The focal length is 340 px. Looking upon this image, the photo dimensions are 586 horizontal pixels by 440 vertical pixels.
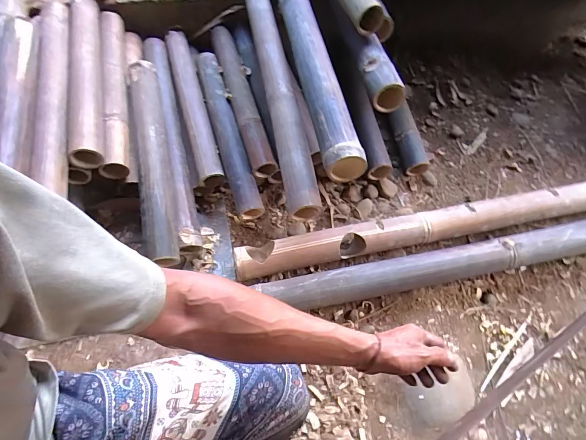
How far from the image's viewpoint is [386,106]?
683 millimetres

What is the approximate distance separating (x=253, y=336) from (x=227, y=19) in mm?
884

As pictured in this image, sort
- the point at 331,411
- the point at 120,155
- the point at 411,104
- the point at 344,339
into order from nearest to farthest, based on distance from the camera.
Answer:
the point at 344,339
the point at 331,411
the point at 120,155
the point at 411,104

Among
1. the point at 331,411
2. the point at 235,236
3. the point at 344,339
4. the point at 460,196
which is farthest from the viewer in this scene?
the point at 460,196

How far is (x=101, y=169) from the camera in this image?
0.708 m

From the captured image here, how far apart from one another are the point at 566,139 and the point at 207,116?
1.030m

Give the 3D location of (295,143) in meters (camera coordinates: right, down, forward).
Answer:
(0.004, -0.140, 0.628)

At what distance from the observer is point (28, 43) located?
2.230 ft

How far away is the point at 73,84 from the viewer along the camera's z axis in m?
0.689

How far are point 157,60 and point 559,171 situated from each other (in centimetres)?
113.4

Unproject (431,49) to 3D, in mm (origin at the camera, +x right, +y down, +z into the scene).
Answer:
(465, -575, 1154)

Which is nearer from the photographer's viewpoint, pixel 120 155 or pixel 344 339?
pixel 344 339

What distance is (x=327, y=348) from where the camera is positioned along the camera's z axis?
393 mm

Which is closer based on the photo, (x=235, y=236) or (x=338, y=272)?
(x=338, y=272)

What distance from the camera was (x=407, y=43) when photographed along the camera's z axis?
112.8 centimetres

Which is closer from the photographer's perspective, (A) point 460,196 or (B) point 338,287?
(B) point 338,287

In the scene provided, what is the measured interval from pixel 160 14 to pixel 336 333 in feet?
3.165

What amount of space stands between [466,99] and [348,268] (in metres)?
0.715

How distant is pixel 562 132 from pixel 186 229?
3.634 ft

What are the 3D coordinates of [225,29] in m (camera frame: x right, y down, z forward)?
(-0.177, -0.500, 0.902)

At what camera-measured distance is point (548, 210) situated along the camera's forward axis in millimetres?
806

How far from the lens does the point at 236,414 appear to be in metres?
0.441

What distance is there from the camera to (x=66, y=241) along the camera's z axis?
238 mm
